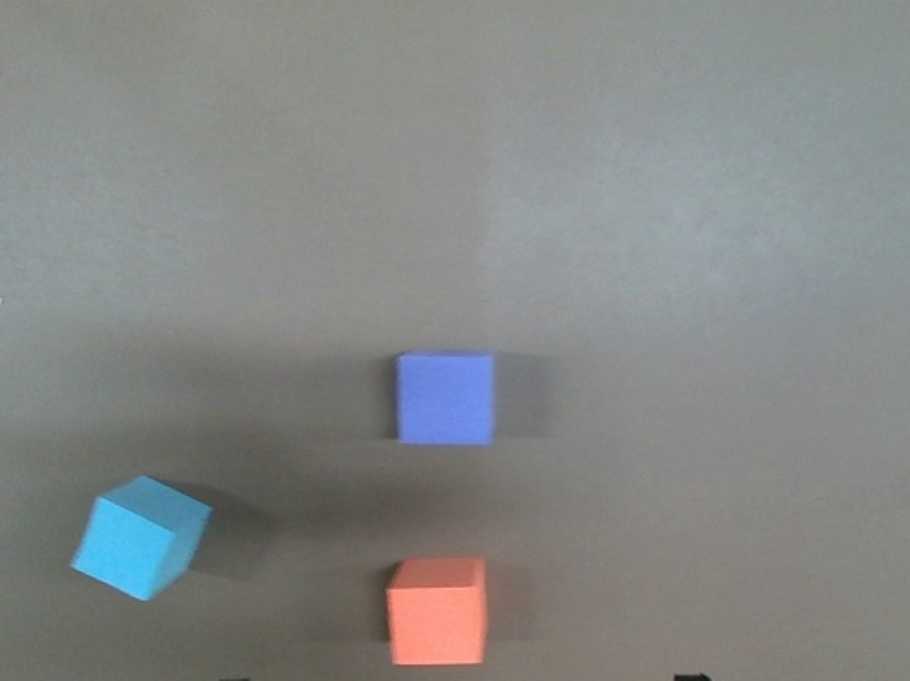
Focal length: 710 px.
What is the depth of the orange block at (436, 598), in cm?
52.6
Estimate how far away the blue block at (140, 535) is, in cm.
51.3
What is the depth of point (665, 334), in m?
0.520
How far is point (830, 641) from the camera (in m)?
0.566
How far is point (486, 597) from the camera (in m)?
0.569
